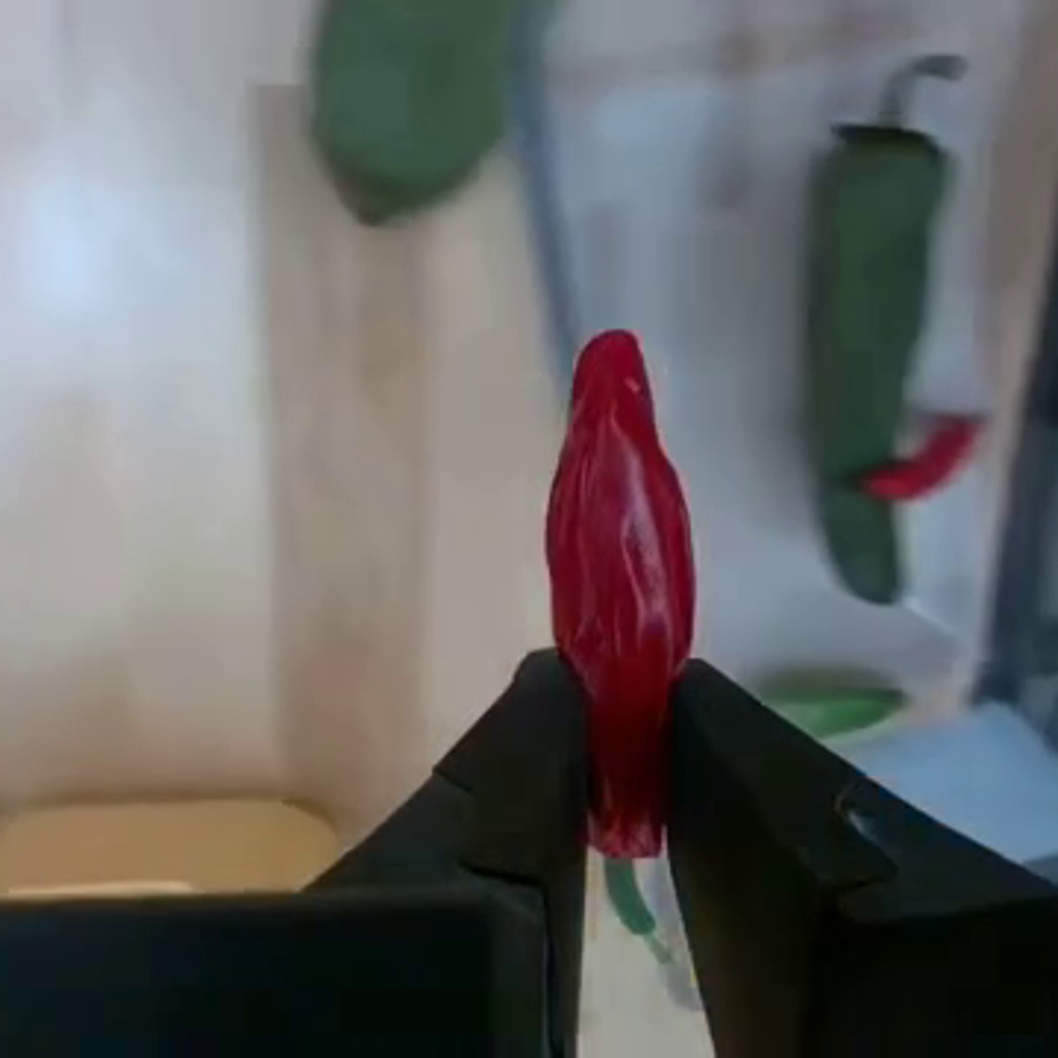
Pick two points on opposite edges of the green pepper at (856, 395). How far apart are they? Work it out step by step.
Real size ≈ 13.6 cm
Opposite edges: (837, 569), (893, 81)
Size in pixels = √((893 - 837)² + (569 - 81)²) = 491 px
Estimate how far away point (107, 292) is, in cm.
25.1
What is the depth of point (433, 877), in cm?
6.0
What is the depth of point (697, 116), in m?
0.259
